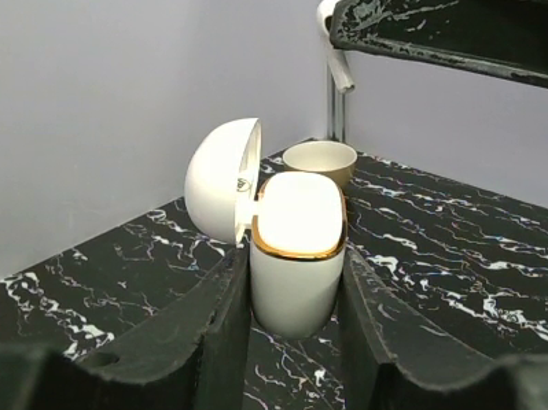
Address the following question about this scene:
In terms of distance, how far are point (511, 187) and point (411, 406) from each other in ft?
2.819

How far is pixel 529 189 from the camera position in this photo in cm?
81.3

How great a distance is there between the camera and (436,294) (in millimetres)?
621

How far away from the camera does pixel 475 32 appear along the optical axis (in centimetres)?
15.9

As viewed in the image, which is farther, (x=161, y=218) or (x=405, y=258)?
(x=161, y=218)

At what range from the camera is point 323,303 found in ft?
0.410

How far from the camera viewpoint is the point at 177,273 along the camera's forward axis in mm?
691

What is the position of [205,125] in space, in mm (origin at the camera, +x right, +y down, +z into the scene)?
(-109, -128, 865)

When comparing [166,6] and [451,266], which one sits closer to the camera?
[451,266]

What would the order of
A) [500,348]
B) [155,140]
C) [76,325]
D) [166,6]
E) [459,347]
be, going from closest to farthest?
[459,347] → [500,348] → [76,325] → [166,6] → [155,140]

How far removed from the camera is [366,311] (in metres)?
0.097

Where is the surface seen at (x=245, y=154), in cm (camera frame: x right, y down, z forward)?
(-0.7, -1.3, 13.6)

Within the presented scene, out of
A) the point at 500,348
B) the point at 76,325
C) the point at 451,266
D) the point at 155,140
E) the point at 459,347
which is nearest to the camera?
the point at 459,347

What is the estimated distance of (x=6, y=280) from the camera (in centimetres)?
70.2

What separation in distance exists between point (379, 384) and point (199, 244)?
0.689 meters

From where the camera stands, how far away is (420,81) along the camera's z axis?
0.913 m

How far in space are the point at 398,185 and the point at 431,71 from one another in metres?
0.207

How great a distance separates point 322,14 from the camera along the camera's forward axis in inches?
6.58

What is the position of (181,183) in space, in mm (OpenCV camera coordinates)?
(-147, -35, 867)

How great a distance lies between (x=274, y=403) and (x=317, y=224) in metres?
0.416

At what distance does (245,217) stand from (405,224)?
0.662 m

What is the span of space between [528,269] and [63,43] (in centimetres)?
63.6

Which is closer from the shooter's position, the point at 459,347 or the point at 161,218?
the point at 459,347
